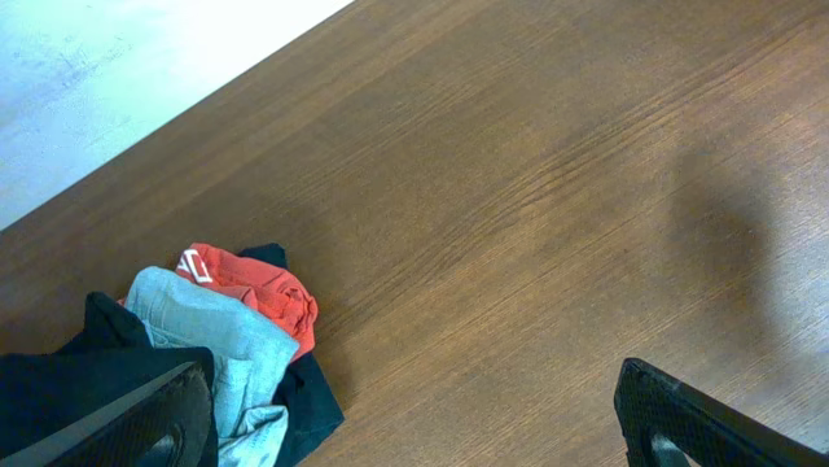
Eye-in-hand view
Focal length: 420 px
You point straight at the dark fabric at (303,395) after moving 10.5 cm left and 23.6 cm down.
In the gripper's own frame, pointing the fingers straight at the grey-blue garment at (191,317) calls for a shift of 19.1 cm left and 14.8 cm down.
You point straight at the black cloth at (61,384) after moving 25.1 cm left and 15.4 cm down.
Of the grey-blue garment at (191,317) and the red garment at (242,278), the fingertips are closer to the grey-blue garment.
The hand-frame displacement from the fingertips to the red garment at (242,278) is 18.0 cm left, 16.2 cm down and 30.2 cm forward.
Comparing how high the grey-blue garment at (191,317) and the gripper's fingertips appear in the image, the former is higher.
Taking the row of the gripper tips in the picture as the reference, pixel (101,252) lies above it.
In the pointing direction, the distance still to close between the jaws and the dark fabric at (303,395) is 21.5 cm.
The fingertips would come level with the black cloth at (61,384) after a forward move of 14.7 cm.
